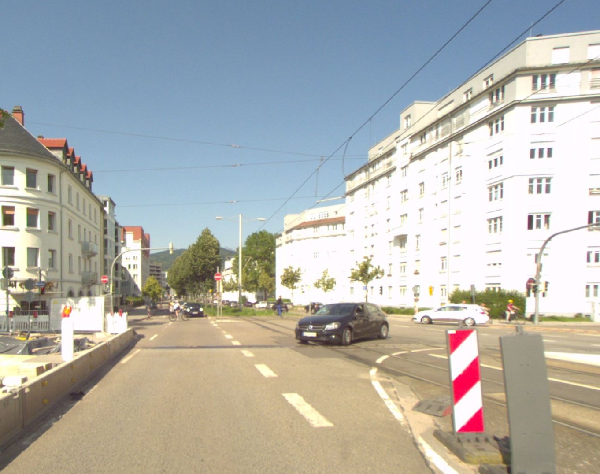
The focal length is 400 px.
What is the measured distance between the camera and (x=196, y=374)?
27.8ft

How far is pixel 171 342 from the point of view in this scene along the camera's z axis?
583 inches

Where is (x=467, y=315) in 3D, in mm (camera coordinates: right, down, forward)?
(10798, 5467, 29616)

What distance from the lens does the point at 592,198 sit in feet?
125

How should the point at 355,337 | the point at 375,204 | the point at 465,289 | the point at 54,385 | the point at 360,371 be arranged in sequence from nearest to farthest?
the point at 54,385
the point at 360,371
the point at 355,337
the point at 465,289
the point at 375,204

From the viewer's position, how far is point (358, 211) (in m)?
63.1

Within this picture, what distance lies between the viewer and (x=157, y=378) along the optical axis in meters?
8.00

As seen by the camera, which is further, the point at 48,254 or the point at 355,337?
the point at 48,254

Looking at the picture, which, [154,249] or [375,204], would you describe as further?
[375,204]

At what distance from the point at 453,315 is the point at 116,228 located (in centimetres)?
5050

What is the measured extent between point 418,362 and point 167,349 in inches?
310

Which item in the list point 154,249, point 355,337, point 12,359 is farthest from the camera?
point 154,249

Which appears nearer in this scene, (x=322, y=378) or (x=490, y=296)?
(x=322, y=378)

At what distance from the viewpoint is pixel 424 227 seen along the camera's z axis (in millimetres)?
48396

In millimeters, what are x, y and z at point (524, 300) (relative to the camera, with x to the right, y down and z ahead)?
(17057, 5295, 35881)

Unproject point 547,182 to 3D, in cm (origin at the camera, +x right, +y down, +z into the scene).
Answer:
(1894, -385, 3855)

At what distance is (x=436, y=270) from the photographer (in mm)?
45849

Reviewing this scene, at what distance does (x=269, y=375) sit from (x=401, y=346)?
264 inches

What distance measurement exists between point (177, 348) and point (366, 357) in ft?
21.0

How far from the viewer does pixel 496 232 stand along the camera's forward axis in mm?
39645

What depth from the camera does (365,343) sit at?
48.7 ft

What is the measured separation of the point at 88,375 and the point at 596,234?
134ft

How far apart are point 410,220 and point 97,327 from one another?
4017 centimetres
